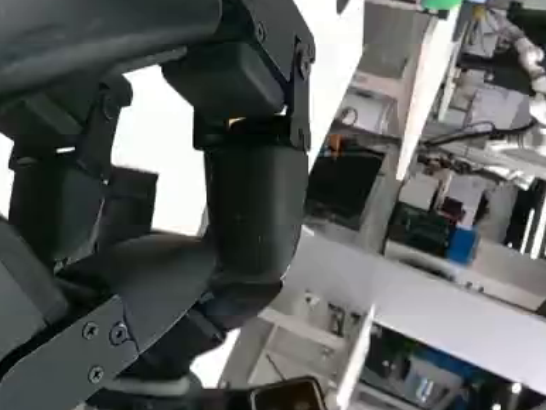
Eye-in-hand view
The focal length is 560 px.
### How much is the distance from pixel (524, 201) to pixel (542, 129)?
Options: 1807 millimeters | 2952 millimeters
2952 millimeters

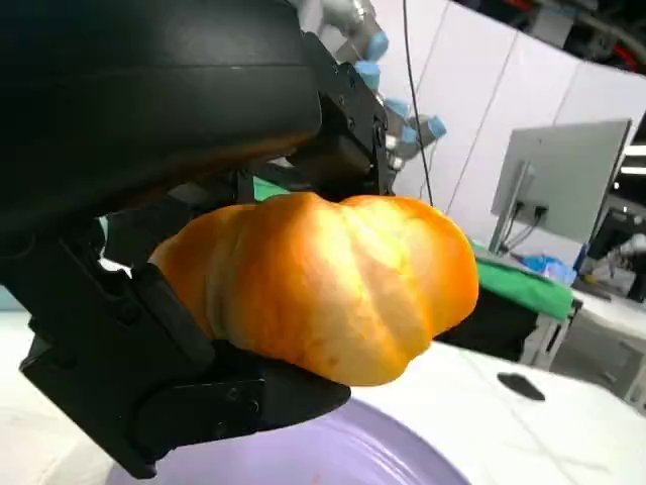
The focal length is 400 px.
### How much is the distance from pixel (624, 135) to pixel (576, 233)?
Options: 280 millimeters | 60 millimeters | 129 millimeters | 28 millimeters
280 millimeters

